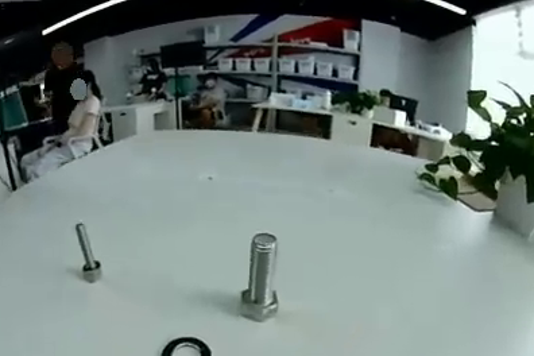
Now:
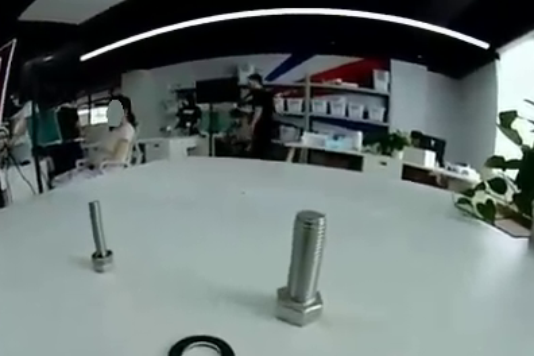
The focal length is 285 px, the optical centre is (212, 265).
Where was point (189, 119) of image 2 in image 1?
[154, 84]
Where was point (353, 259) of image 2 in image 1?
[311, 250]
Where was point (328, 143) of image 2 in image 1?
[296, 103]
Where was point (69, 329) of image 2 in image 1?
[78, 341]
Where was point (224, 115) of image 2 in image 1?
[190, 78]
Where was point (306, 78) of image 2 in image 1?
[274, 38]
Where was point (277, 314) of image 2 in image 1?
[242, 313]
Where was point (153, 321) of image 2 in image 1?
[144, 327]
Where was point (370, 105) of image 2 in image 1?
[339, 64]
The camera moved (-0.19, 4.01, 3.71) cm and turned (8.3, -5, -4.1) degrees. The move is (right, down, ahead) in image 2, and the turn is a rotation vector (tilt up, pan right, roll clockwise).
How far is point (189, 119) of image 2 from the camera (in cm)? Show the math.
Match in image 1: (154, 84)
Lens distortion: too large to triangulate
Estimated depth ≈ 394.9 cm
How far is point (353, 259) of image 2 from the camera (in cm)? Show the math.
Match in image 1: (311, 250)
Lens distortion: too large to triangulate
Estimated depth ≈ 24.7 cm
